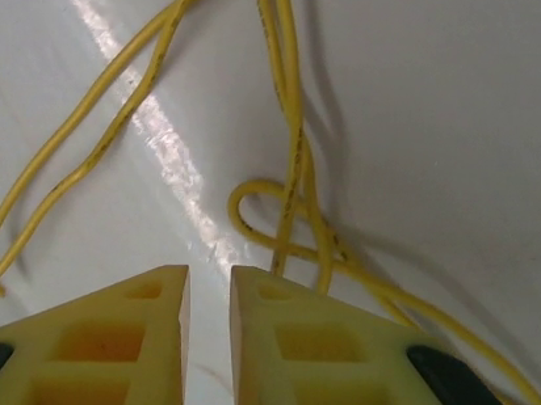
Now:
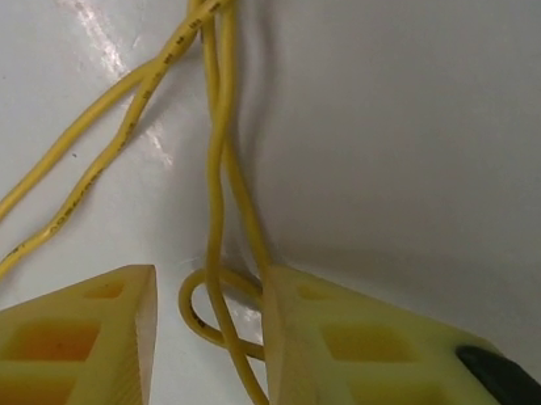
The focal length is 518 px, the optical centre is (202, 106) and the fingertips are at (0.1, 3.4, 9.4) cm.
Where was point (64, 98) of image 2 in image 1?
[123, 27]
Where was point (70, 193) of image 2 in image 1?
[106, 130]
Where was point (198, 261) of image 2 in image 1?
[240, 174]
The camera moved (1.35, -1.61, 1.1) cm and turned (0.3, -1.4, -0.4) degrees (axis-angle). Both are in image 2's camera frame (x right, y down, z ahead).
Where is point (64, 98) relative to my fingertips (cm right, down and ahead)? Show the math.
Match in image 1: (123, 27)
Lens distortion: small
Without the rotation = (123, 27) rotated by (-0.3, 1.4, 0.4) degrees = (137, 30)
Disparity in x = 137 − 64 = 73 px
Pixels from centre = 137 − 202 = -65 px
Depth = (focal length × move right − pixels from centre × move ahead) / disparity = (518 × 1.35 − (-65) × 1.1) / 73 = (699.3 − (-71.5)) / 73 = 770.8 / 73 = 10.6 cm
Right of the camera = (x − centre x) × depth / focal length = (64 − 202) × 10.6 / 518 = -2.8 cm
Down from the camera = (y − centre y) × depth / focal length = (98 − 106) × 10.6 / 518 = -0.2 cm
From the fingertips = (right, down, depth) − fingertips = (-2.8, -0.2, 10.6) − (0.1, 3.4, 9.4) = (-2.9, -3.6, 1.2) cm
If I closed now, would that point be between the fingertips? no
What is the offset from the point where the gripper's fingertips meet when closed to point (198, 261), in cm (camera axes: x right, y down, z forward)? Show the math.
Match in image 1: (240, 174)
Lens distortion: small
Without the rotation = (240, 174) rotated by (-0.3, 1.4, 0.4) degrees = (252, 177)
Disparity in y = 177 − 261 = -84 px
Pixels from centre = 177 − 106 = 71 px
Depth = (focal length × move down − pixels from centre × move ahead) / disparity = (518 × (-1.61) − 71 × 1.1) / (-84) = (-833.98 − 78.1) / (-84) = -912.08 / (-84) = 10.9 cm
Right of the camera = (x − centre x) × depth / focal length = (198 − 202) × 10.9 / 518 = -0.1 cm
Down from the camera = (y − centre y) × depth / focal length = (261 − 106) × 10.9 / 518 = 3.3 cm
From the fingertips = (right, down, depth) − fingertips = (-0.1, 3.3, 10.9) − (0.1, 3.4, 9.4) = (-0.2, -0.1, 1.5) cm
If I closed now, would that point be between the fingertips? maybe
